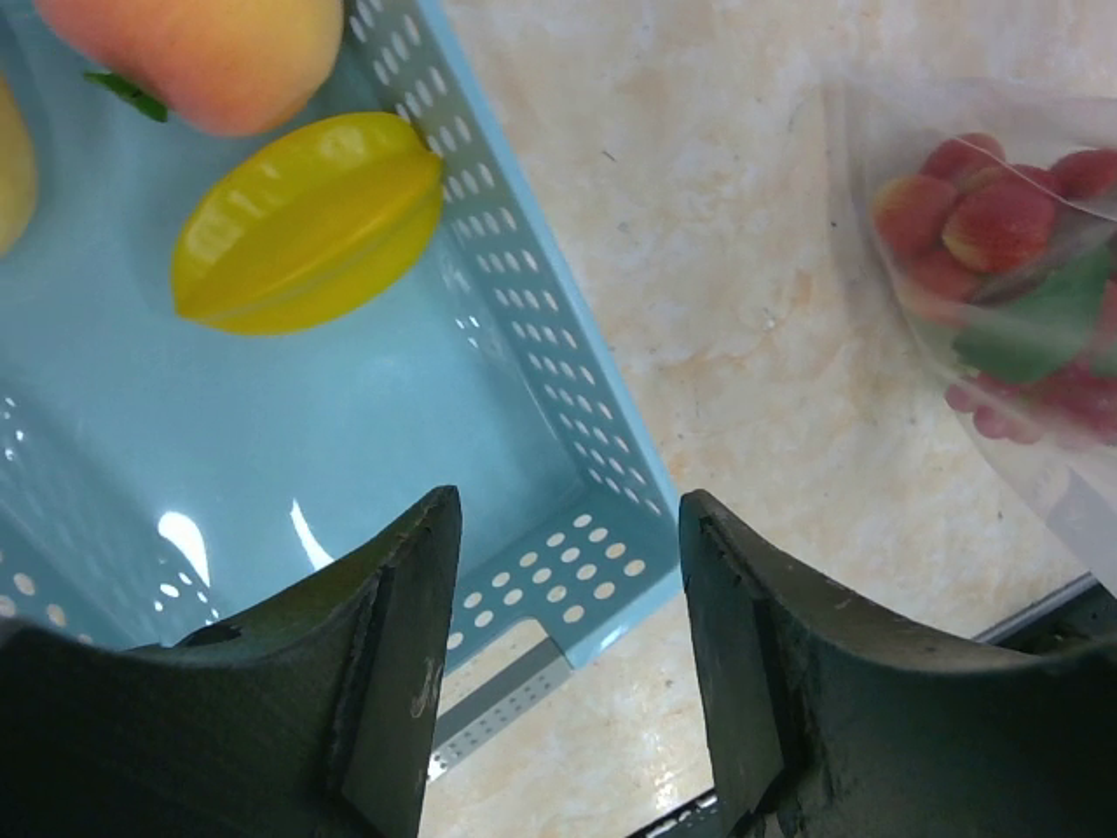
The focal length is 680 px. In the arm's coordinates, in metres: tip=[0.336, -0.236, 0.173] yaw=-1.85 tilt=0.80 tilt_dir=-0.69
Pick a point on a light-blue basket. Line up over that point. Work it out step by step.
Light-blue basket: pixel (187, 467)
Where the gripper would land: (440, 413)
Error right in the image ≈ -0.098 m
Error up in the image ≈ -0.015 m
Image right, in the arm's axes = (cos(yaw), sin(yaw)) = (cos(-1.85), sin(-1.85)) = (-0.276, -0.961)
Image up, in the arm's axes = (-sin(yaw), cos(yaw)) = (0.961, -0.276)
Move = error right × image right + error up × image up = -0.098 × (-0.276, -0.961) + (-0.015) × (0.961, -0.276) = (0.013, 0.098) m
Target = tip + move = (0.336, -0.236) + (0.013, 0.098) = (0.349, -0.138) m
Distance to move = √(0.013² + 0.098²) = 0.099 m
Lined up already (within 0.02 m)? 0.099 ≥ 0.02, so no
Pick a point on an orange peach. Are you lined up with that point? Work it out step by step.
Orange peach: pixel (913, 205)
Where the gripper would land: (440, 413)
Error right in the image ≈ 0.217 m
Error up in the image ≈ 0.092 m
Image right, in the arm's axes = (cos(yaw), sin(yaw)) = (cos(-1.85), sin(-1.85)) = (-0.276, -0.961)
Image up, in the arm's axes = (-sin(yaw), cos(yaw)) = (0.961, -0.276)
Move = error right × image right + error up × image up = 0.217 × (-0.276, -0.961) + 0.092 × (0.961, -0.276) = (0.029, -0.234) m
Target = tip + move = (0.336, -0.236) + (0.029, -0.234) = (0.365, -0.470) m
Distance to move = √(0.029² + (-0.234)²) = 0.236 m
Lined up (within 0.02 m)? 0.236 ≥ 0.02, so no
